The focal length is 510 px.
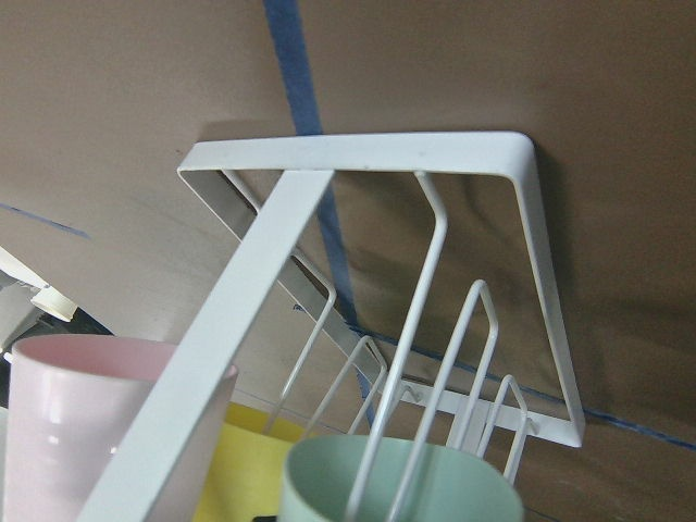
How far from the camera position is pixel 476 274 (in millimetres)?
200

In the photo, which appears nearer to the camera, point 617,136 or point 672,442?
point 617,136

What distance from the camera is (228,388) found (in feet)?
0.60

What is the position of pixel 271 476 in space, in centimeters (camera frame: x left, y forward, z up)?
(3.2, 20.9, -8.8)

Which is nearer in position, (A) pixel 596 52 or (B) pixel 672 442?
(A) pixel 596 52

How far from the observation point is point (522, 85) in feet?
0.39

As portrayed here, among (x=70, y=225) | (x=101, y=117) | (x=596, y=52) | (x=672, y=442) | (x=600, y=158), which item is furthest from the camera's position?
(x=70, y=225)

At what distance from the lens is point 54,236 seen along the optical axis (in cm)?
39.9

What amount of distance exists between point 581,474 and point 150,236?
354mm

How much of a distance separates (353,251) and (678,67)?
0.468ft

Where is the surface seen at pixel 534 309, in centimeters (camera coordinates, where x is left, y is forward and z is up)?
(-7.6, 20.6, -1.8)

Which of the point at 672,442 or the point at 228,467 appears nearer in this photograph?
the point at 228,467

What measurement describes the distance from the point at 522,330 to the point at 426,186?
109mm

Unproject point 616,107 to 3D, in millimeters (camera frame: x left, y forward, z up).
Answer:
(-61, 115, 36)

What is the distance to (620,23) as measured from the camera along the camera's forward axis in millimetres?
100

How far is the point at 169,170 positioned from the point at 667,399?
0.807 feet

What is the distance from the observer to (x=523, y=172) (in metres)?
0.13

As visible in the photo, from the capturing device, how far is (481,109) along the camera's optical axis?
13.1 cm

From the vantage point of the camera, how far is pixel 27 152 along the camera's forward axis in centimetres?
27.7

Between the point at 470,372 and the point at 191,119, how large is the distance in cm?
20.4

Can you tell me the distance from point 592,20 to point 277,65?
8.3cm

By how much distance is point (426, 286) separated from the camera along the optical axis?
0.15m

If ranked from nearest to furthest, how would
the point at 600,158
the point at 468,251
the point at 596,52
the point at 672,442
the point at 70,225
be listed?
1. the point at 596,52
2. the point at 600,158
3. the point at 468,251
4. the point at 672,442
5. the point at 70,225
